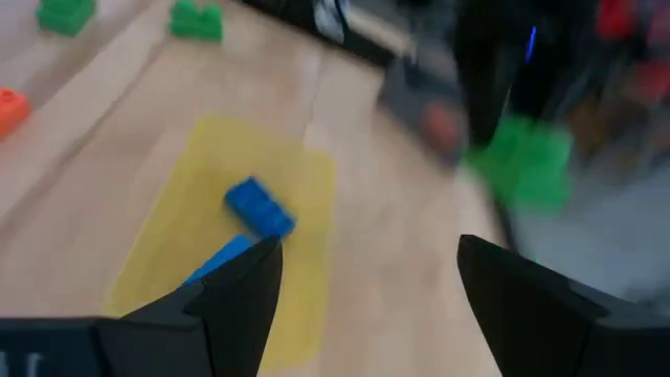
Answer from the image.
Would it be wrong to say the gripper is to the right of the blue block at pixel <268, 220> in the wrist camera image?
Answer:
no
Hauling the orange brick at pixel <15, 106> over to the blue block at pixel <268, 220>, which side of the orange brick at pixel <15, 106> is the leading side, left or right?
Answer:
right
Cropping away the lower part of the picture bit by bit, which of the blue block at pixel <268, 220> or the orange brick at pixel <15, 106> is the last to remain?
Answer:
the orange brick
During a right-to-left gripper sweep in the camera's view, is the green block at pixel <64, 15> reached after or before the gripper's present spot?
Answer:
after
